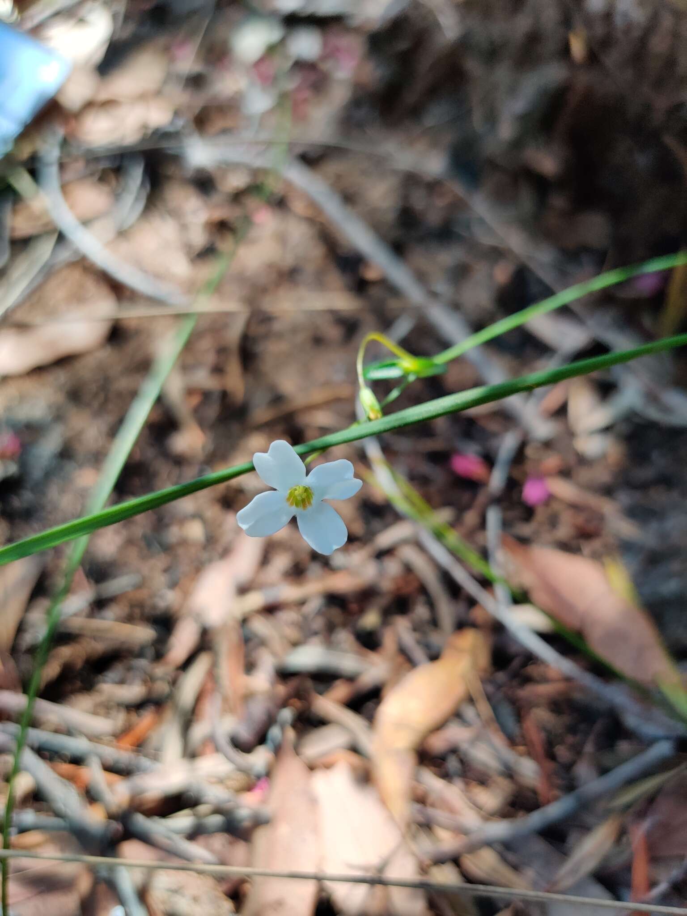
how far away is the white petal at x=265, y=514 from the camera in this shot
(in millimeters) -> 100 mm
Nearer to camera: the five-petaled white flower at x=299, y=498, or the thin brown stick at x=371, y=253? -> the five-petaled white flower
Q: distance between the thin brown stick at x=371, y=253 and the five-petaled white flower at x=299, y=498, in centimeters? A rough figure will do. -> 8 cm
